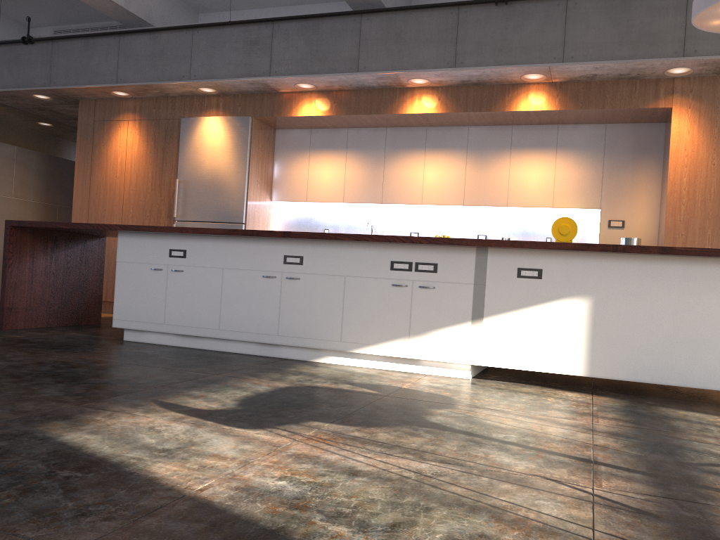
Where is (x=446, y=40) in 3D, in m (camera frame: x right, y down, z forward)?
(0.57, -2.35, 6.02)

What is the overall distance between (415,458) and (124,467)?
0.99m

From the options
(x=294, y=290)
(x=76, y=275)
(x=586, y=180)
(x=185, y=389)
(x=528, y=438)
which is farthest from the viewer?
(x=586, y=180)

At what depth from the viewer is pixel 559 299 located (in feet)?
13.4

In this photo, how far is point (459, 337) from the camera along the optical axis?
4291 millimetres

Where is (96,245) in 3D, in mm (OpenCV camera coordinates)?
(-2976, -396, 6392)

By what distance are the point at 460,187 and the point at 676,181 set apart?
7.30 feet

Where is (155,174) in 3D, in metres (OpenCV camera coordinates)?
(-2.84, -1.34, 7.65)

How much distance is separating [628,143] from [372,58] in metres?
2.78

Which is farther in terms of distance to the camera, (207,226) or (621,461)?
(207,226)

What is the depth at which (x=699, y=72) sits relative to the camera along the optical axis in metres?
5.64

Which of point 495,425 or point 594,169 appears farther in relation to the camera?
point 594,169

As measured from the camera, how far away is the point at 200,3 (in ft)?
25.7

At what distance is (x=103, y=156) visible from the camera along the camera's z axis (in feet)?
25.9

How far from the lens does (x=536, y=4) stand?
5.76m

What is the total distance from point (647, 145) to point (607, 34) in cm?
137

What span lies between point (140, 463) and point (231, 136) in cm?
580

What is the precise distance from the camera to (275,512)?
168cm

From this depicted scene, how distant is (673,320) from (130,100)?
6.81 metres

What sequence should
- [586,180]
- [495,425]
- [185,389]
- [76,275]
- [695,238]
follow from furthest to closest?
[586,180] → [76,275] → [695,238] → [185,389] → [495,425]

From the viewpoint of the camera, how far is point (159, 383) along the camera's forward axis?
3.42 m

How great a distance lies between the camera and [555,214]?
6903 mm

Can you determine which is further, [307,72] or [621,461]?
[307,72]
